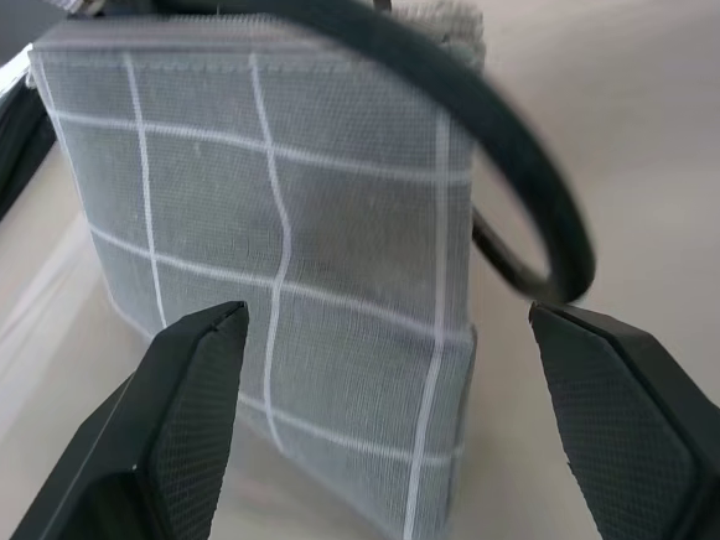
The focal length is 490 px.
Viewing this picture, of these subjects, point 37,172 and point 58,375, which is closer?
point 58,375

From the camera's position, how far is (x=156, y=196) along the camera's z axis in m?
0.137

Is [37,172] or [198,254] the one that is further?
[37,172]

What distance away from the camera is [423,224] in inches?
3.88

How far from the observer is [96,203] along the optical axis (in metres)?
0.154

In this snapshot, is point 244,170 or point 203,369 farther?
point 244,170

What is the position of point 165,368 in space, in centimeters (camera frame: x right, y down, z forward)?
(-2.8, 1.4, 7.0)

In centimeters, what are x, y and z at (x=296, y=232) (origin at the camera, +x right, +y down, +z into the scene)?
(-1.5, -0.9, 11.4)

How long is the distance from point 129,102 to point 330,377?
0.090 m

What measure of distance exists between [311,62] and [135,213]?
79 mm

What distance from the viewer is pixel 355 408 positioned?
118 millimetres

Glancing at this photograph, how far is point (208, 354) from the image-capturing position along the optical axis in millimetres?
77

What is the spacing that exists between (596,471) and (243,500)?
98 millimetres

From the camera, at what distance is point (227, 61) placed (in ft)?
0.351

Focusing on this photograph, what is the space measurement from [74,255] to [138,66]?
16.4cm

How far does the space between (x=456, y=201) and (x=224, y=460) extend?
0.063m

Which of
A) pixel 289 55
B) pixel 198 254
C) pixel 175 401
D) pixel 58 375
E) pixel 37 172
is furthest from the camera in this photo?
pixel 37 172

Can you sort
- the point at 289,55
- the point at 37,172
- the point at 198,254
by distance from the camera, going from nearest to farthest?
the point at 289,55 < the point at 198,254 < the point at 37,172

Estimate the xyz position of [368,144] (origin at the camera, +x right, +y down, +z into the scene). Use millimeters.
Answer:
(2, -25, 97)

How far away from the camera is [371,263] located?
0.108 meters

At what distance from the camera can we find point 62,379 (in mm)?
197

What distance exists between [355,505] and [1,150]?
14.51 inches

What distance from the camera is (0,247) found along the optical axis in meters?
0.296
